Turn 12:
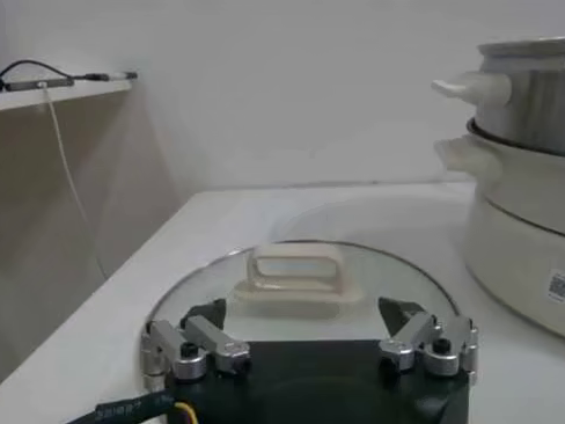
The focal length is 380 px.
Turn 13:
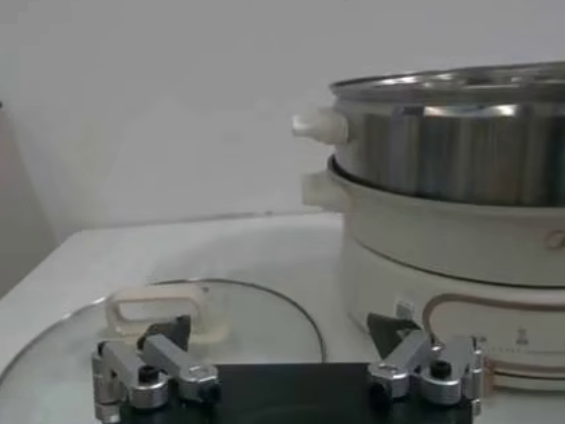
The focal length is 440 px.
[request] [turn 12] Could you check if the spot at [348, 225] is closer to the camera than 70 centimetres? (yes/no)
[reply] yes
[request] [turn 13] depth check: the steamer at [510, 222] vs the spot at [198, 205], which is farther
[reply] spot at [198, 205]
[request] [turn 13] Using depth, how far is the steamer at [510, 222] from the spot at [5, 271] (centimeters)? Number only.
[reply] 82.3
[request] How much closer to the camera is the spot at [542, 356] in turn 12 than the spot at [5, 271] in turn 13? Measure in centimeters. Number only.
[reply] 48.7
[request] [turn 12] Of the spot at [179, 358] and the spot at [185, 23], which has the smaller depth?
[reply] spot at [179, 358]
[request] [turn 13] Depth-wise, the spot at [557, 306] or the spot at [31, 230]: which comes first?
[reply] spot at [557, 306]
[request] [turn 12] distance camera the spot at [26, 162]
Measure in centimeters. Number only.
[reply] 78.8
